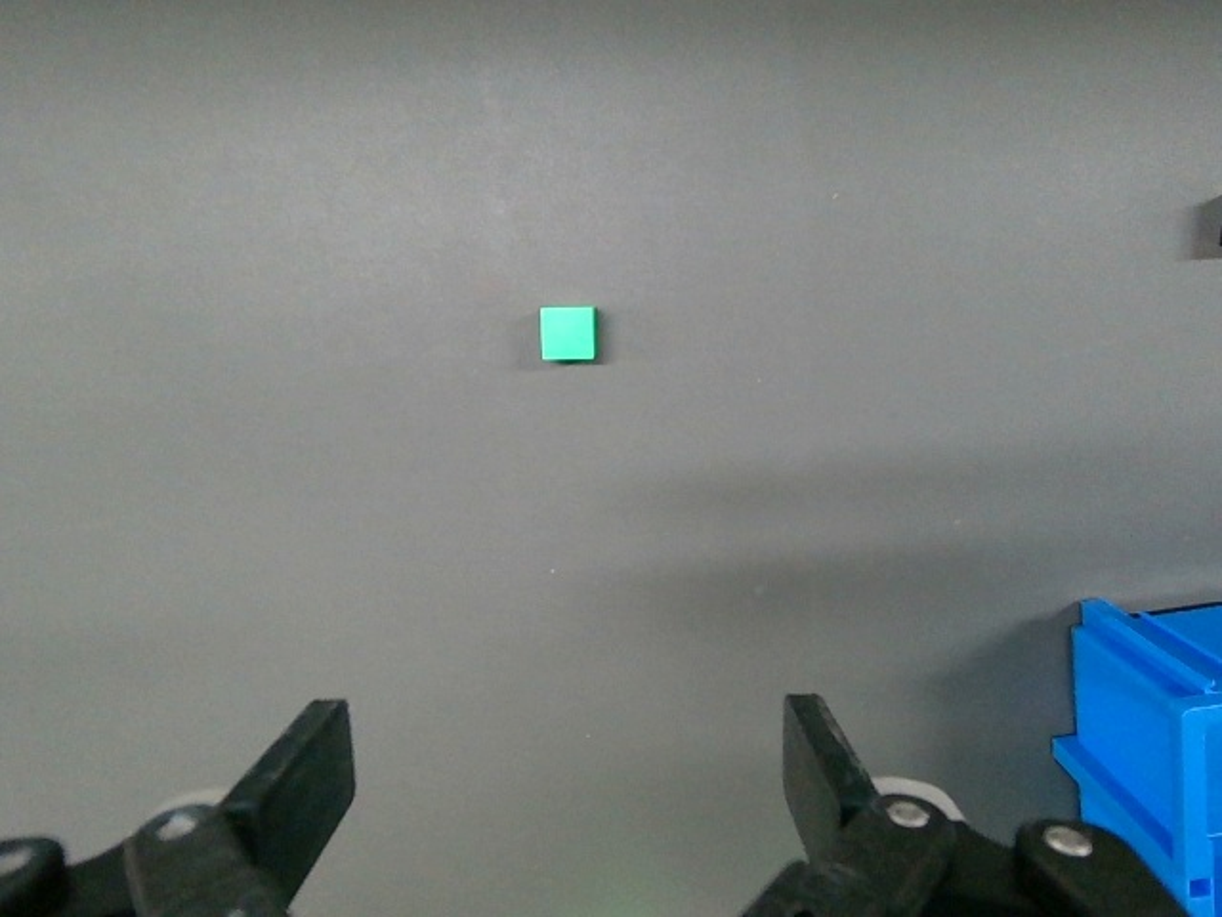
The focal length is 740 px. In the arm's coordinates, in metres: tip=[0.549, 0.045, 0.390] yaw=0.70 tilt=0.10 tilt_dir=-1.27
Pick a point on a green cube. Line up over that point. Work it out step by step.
Green cube: pixel (566, 325)
Where the gripper would land: (624, 455)
Offset right in the picture ≈ -0.038 m
Offset up in the picture ≈ 0.095 m
Picture right, in the arm's axes = (cos(yaw), sin(yaw)) = (cos(0.70), sin(0.70)) = (0.765, 0.644)
Picture up, in the arm's axes = (-sin(yaw), cos(yaw)) = (-0.644, 0.765)
Move = offset right × picture right + offset up × picture up = -0.038 × (0.765, 0.644) + 0.095 × (-0.644, 0.765) = (-0.090, 0.048) m
Target = tip + move = (0.549, 0.045) + (-0.090, 0.048) = (0.459, 0.093) m
Distance to move = √((-0.090)² + 0.048²) = 0.102 m
Lined up to begin with (within 0.02 m)? 0.102 ≥ 0.02, so no
